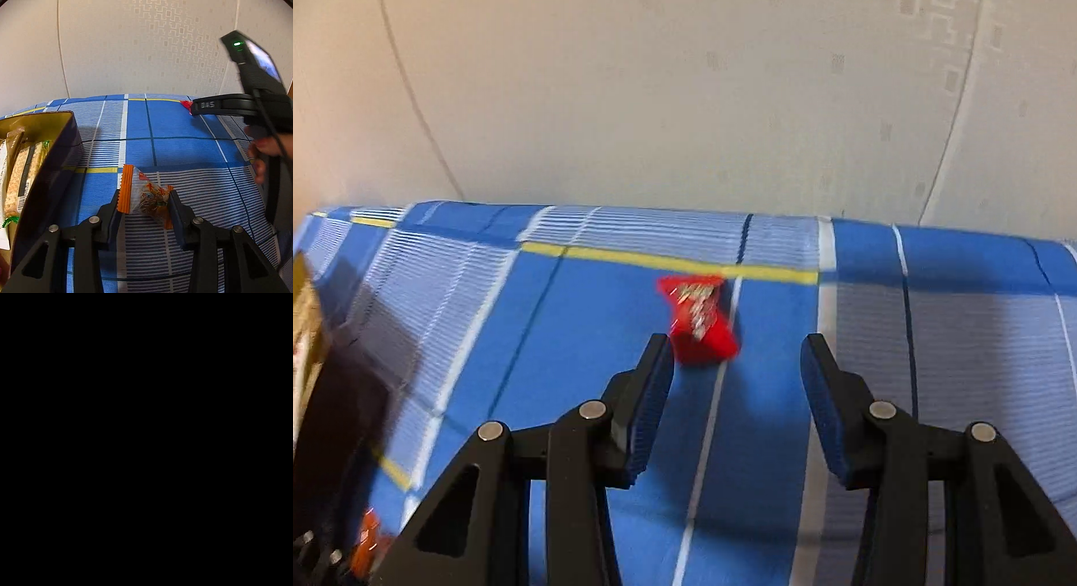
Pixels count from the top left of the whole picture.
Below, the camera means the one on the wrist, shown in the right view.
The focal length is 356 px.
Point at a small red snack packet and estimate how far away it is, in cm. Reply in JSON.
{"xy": [700, 320], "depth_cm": 13.3}
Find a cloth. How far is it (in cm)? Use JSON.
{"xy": [974, 352], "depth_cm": 12.3}
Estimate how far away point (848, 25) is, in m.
0.136
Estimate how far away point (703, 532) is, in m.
0.090
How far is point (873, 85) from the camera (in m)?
0.157
